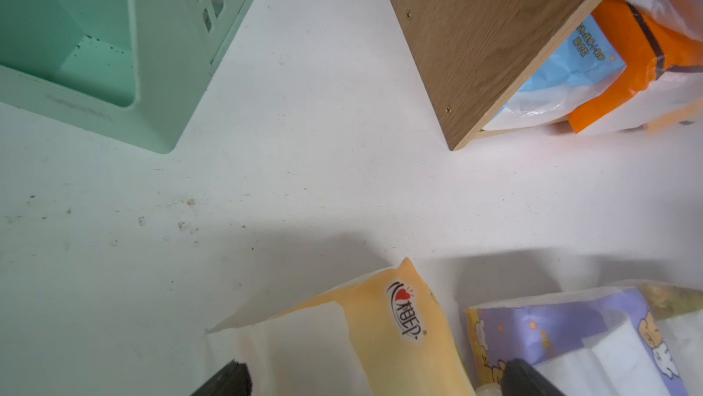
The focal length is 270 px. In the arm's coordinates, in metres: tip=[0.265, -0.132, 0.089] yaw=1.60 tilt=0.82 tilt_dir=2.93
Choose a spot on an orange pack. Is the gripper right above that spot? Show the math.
Orange pack: pixel (652, 49)
Going straight down, the gripper lands at: (363, 361)
Gap right in the picture ≈ 0.192 m
Gap up in the picture ≈ 0.179 m
Picture right, in the arm's axes = (cos(yaw), sin(yaw)) = (cos(1.60), sin(1.60)) = (-0.029, 1.000)
Picture up, in the arm's axes = (-sin(yaw), cos(yaw)) = (-1.000, -0.029)
Move = gap right * picture right + gap up * picture up = 0.192 * (-0.029, 1.000) + 0.179 * (-1.000, -0.029) = (-0.185, 0.187) m
New position = tip + move = (0.265, -0.132) + (-0.185, 0.187) = (0.080, 0.055) m
Distance to move = sqrt((-0.185)^2 + 0.187^2) = 0.263 m
Lined up (within 0.02 m)? 0.263 >= 0.02, so no
